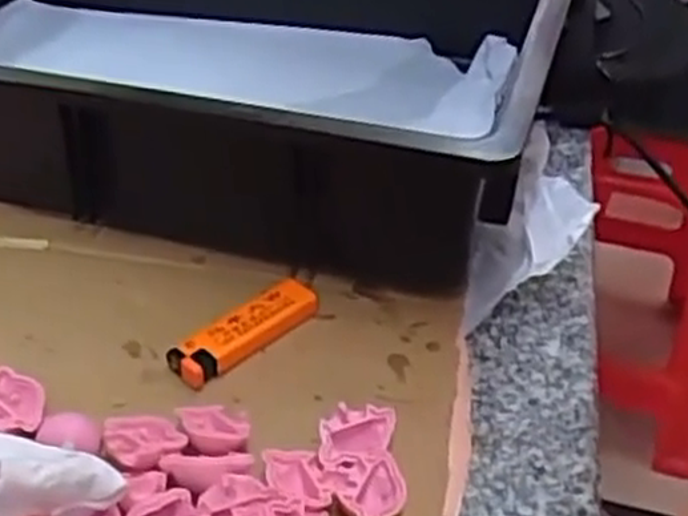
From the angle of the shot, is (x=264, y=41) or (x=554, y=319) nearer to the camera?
(x=554, y=319)

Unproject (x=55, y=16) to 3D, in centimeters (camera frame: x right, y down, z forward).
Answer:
(-23.0, -19.2, 76.9)

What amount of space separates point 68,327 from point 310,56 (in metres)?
0.356

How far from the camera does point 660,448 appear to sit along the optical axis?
1.513 meters

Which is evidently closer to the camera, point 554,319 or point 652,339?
point 554,319

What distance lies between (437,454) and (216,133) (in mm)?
183

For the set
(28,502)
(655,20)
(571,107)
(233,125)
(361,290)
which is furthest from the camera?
(655,20)

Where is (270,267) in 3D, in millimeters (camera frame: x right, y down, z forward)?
(-40, 5, 534)

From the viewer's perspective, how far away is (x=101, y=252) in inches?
20.95

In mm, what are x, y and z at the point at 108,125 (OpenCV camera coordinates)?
(-119, -67, 490)

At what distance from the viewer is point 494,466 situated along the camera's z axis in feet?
1.443

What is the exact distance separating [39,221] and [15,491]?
0.241m

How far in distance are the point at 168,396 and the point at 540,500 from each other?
173 millimetres

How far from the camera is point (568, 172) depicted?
65.7cm

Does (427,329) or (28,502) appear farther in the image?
(427,329)

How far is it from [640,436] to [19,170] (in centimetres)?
115.6

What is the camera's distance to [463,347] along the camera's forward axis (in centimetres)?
50.0

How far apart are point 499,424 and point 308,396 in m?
0.089

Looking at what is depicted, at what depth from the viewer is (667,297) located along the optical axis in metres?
1.848

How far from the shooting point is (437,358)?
0.492 meters

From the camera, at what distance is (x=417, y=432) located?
0.446 meters

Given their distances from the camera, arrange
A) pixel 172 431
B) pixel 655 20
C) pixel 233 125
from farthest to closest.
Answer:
1. pixel 655 20
2. pixel 233 125
3. pixel 172 431

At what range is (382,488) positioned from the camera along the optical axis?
0.410m
